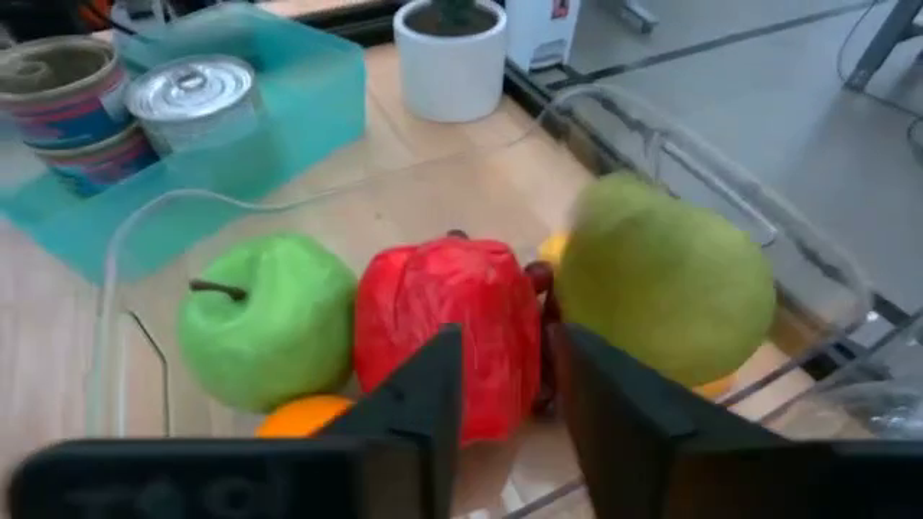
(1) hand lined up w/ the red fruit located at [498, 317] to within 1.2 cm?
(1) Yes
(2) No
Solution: (2) No
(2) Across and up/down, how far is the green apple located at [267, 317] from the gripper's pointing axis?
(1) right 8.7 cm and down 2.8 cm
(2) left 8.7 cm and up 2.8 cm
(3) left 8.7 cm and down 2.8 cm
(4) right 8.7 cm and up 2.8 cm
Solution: (3) left 8.7 cm and down 2.8 cm
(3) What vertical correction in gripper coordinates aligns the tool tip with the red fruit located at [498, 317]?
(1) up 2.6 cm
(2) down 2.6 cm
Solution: (2) down 2.6 cm
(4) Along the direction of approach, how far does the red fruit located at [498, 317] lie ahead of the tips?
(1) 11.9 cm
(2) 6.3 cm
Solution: (2) 6.3 cm
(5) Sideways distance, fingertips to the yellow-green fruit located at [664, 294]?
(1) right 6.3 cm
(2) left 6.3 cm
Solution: (1) right 6.3 cm
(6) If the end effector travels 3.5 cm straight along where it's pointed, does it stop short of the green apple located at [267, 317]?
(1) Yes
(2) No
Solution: (1) Yes
